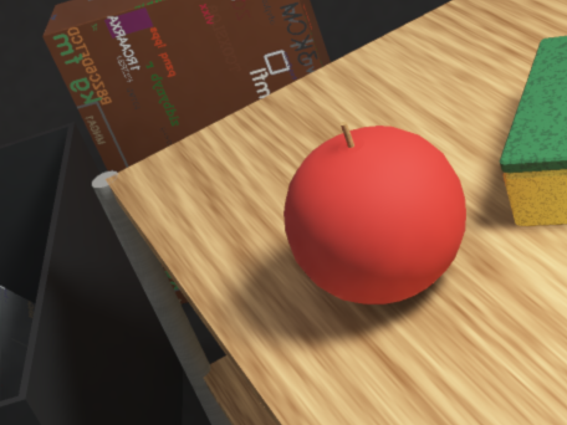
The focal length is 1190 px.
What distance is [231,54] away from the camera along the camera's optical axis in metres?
0.891

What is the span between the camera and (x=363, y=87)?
615mm

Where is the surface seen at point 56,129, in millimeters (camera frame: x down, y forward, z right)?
(-60, 863, -164)

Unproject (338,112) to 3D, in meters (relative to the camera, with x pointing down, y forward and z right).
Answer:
(-0.051, 0.602, 0.028)

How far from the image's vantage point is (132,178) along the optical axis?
615 millimetres

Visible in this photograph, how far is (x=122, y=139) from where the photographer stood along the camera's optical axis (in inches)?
36.78

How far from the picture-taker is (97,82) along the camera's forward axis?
0.906 metres

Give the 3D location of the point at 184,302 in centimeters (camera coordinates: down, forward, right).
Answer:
(7.8, 102.5, -8.5)

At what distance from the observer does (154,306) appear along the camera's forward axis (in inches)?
26.10

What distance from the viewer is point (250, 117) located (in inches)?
24.72

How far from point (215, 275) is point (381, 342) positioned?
0.100 m

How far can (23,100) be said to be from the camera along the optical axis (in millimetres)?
1493

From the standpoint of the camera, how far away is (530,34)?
1.984 ft
